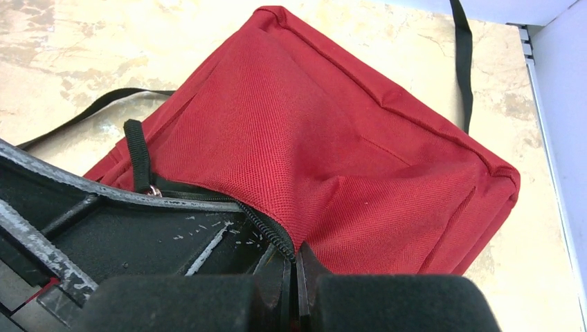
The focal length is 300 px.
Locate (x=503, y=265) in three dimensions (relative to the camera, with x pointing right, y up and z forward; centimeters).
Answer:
(25.0, -11.8, 36.4)

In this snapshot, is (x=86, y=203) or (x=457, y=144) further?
(x=457, y=144)

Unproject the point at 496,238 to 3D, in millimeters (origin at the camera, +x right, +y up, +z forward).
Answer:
(248, -87, 372)

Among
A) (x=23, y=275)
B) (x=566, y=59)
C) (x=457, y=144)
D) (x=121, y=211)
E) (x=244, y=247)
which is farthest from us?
(x=566, y=59)

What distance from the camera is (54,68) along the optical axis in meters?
0.34

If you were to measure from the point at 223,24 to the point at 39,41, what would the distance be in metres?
0.21

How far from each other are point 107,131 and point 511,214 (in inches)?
19.76

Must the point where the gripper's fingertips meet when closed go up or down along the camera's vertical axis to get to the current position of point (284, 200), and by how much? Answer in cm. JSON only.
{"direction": "up", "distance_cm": 2.1}

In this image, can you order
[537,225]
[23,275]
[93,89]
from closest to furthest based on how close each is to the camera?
1. [23,275]
2. [93,89]
3. [537,225]

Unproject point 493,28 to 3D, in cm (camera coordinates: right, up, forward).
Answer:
(31.1, 22.5, 47.4)

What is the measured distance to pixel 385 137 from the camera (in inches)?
12.40

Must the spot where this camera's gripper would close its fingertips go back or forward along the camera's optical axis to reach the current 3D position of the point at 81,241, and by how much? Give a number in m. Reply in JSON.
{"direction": "back", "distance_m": 0.051}

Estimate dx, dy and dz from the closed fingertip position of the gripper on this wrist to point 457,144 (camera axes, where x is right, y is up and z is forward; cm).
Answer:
(16.3, 6.1, 15.7)

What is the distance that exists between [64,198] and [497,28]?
595mm

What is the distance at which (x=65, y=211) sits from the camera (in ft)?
0.31

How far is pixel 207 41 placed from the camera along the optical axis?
1.261 feet

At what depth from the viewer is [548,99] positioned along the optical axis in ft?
1.55

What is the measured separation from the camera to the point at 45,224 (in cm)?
9.0

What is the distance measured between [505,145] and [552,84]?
0.17 m

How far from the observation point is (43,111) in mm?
327

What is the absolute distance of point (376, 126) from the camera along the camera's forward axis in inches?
12.59

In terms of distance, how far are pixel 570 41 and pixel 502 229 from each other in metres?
0.33

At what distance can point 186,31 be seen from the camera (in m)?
0.38

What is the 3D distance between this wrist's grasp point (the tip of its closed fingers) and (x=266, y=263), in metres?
0.04

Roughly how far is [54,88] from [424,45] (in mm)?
484

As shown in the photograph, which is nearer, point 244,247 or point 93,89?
point 244,247

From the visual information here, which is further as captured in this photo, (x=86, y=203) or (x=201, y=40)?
(x=201, y=40)
